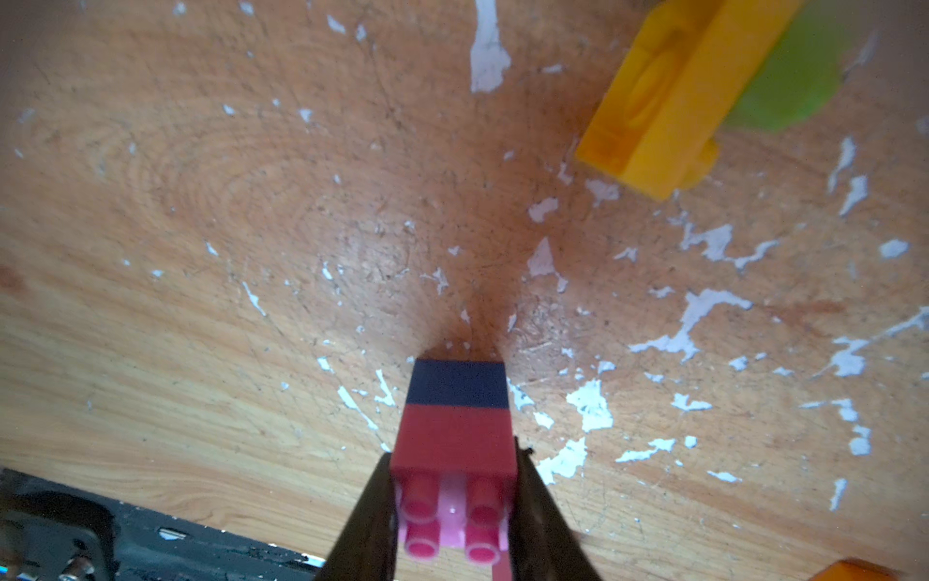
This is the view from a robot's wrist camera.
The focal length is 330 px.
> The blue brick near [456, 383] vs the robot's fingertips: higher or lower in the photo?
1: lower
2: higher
2
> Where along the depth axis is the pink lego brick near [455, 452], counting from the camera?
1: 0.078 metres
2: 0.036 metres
1
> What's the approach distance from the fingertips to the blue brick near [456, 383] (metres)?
0.009 metres.
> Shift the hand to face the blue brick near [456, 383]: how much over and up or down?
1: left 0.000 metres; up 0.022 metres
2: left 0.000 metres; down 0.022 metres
1
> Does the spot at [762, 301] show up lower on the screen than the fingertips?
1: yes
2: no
2
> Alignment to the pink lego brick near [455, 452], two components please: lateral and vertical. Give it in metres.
Left 0.001 metres; up 0.020 metres.
